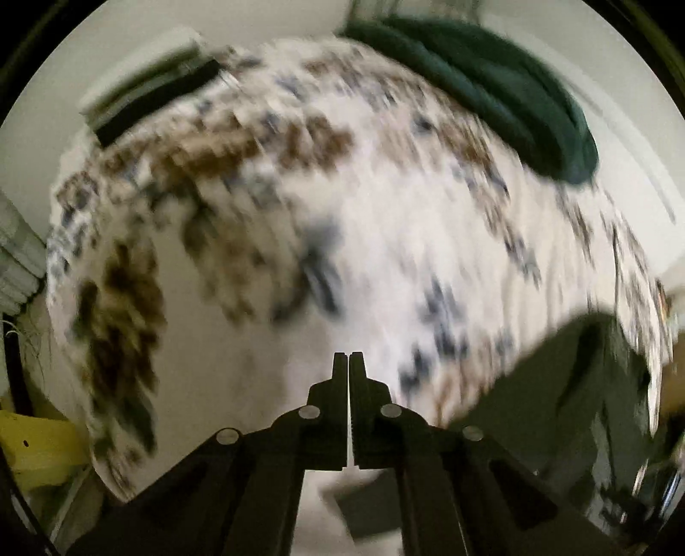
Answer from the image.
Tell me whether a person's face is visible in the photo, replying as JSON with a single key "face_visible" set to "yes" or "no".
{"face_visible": "no"}

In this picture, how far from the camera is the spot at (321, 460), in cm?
The camera is 6.2 cm from the spot at (321, 460).

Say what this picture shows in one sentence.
A wide-angle view past a black two-fingered gripper shows a bed with a floral sheet and dark cloths lying on it.

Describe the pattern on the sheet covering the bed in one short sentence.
The pale sheet has a print of brown and blue-grey flowers and leaves.

